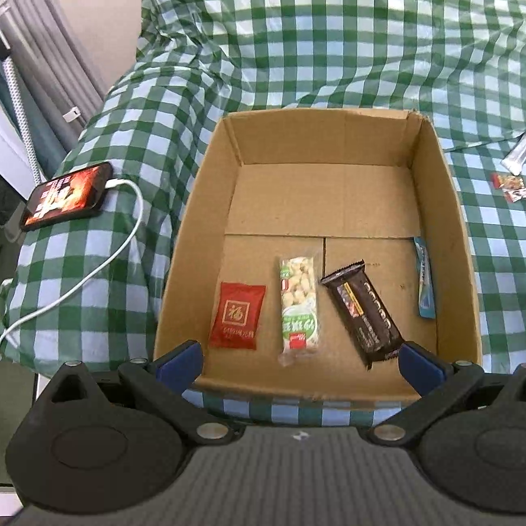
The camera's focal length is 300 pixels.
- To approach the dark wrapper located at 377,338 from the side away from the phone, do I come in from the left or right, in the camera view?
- Right.
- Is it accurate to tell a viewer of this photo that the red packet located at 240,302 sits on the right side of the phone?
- Yes.
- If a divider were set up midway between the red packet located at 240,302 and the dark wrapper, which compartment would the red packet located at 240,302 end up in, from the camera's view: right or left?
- Left.
